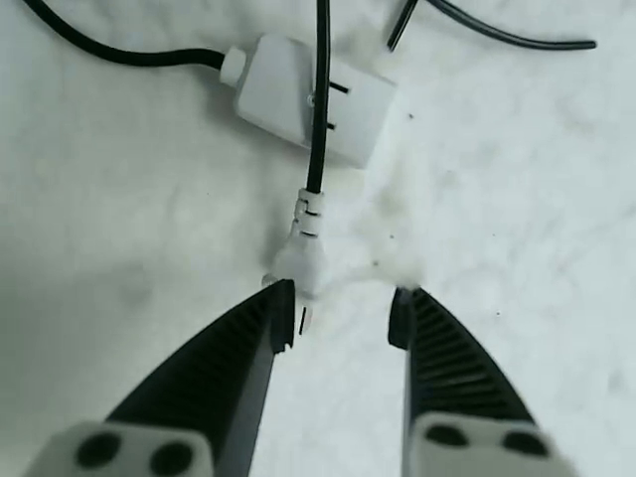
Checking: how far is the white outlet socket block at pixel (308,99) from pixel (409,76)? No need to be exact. 40 mm
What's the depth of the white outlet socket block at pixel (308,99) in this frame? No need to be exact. 142 mm
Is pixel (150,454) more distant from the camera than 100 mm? no
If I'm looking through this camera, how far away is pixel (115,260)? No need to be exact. 158 mm
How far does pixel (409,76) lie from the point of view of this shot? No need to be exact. 158 mm
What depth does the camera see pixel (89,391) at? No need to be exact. 164 mm
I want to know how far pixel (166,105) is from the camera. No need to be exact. 152 mm
